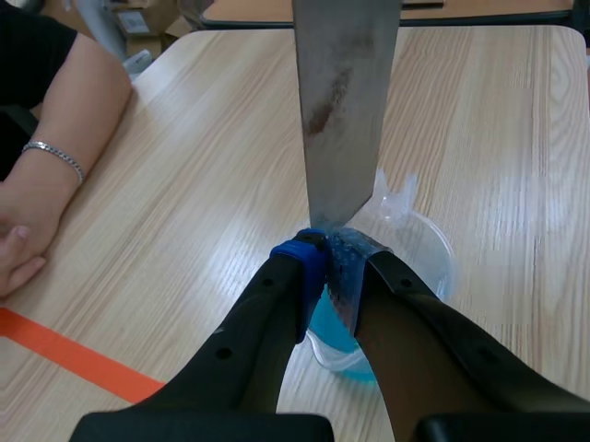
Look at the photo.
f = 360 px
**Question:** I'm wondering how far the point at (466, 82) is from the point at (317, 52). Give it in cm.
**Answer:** Best guess: 38.4 cm.

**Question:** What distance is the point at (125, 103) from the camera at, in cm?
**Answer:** 52.1 cm or so.

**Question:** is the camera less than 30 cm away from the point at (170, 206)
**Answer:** Nope.

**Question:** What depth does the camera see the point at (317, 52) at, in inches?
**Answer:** The camera is 3.6 in from the point at (317, 52).

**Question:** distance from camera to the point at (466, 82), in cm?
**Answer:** Around 40.4 cm.

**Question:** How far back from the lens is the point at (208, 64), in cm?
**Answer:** The point at (208, 64) sits about 54.5 cm away.

